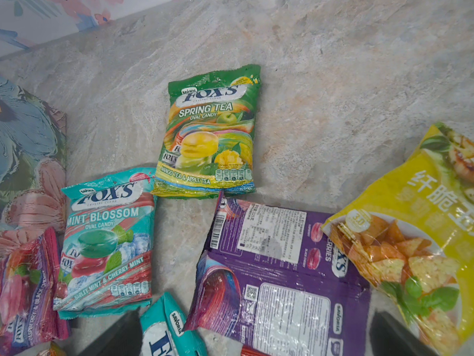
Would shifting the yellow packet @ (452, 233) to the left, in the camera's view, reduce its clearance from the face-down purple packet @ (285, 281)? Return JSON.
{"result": "yes"}

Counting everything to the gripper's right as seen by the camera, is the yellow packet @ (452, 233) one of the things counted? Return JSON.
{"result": "yes"}

